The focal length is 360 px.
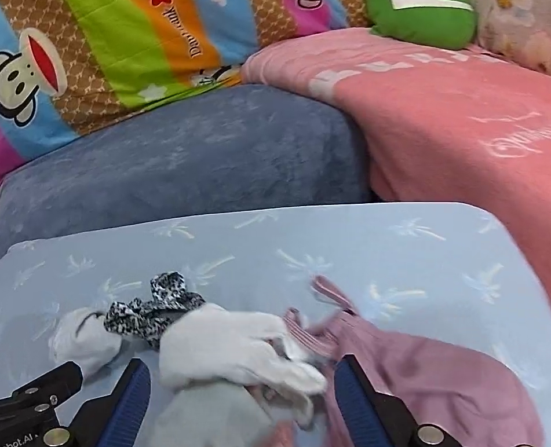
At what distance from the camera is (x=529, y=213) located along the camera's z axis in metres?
0.331

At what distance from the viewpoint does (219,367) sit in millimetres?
192

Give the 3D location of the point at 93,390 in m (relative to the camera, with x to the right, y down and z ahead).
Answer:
(-0.141, 0.127, 0.230)

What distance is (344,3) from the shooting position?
3.061 feet

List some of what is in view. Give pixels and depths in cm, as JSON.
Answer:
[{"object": "mauve garment", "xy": [424, 387], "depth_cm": 17.1}, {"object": "pale grey cloth", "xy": [205, 439], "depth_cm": 16.8}]

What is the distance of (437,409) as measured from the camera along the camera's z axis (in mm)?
157

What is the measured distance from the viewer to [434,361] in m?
0.189

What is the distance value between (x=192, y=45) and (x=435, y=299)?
2.601 feet

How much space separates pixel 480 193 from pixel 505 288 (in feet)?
0.563

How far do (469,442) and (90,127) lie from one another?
0.906 m

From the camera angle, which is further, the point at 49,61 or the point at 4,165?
the point at 4,165

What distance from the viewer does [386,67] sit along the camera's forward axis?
26.61 inches

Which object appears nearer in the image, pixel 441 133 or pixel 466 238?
pixel 466 238

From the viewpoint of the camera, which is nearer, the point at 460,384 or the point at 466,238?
the point at 460,384

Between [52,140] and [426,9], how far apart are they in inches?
42.57

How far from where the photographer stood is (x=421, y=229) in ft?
1.114

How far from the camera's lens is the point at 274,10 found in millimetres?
841

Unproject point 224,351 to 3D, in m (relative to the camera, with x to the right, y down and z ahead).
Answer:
(-0.029, 0.074, 0.196)
